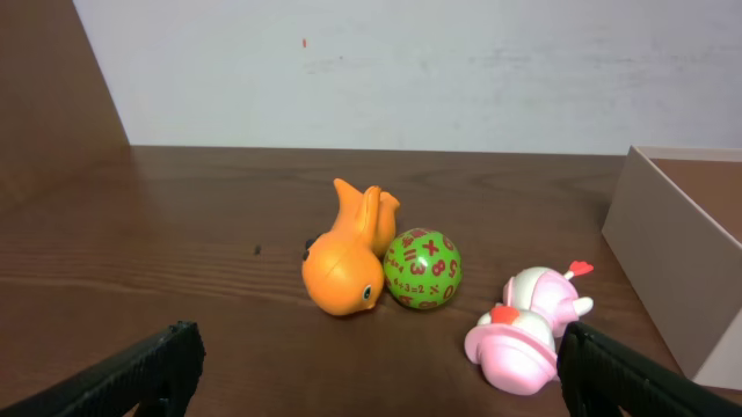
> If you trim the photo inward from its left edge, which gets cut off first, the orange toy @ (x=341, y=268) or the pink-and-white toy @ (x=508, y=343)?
the orange toy
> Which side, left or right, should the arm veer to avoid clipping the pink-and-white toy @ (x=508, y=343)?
left
